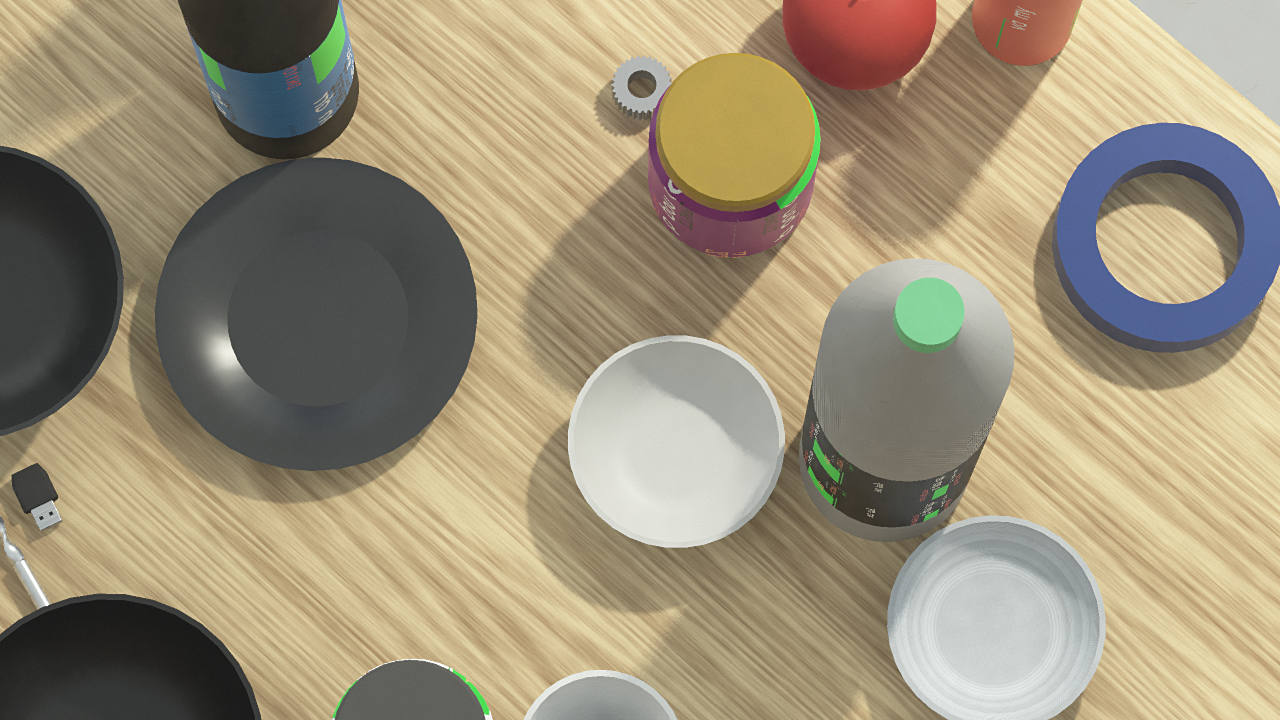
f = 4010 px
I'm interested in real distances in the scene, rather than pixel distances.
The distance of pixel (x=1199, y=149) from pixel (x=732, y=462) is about 0.3 m.
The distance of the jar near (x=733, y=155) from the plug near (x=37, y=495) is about 0.4 m.
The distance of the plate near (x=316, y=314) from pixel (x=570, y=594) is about 0.2 m.
